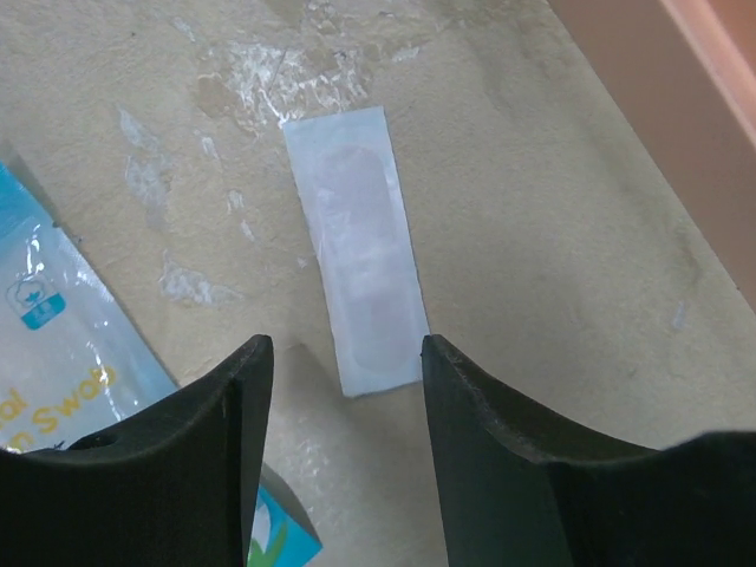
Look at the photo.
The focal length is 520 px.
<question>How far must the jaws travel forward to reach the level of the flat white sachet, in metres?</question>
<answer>0.029</answer>
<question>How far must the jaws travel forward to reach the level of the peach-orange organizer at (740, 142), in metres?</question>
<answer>0.022</answer>
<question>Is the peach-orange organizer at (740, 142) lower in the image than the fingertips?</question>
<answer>no</answer>
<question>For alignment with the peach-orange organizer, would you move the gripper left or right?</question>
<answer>right</answer>
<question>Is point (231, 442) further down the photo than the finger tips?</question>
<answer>yes</answer>
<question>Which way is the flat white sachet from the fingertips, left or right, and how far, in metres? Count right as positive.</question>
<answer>+0.005</answer>
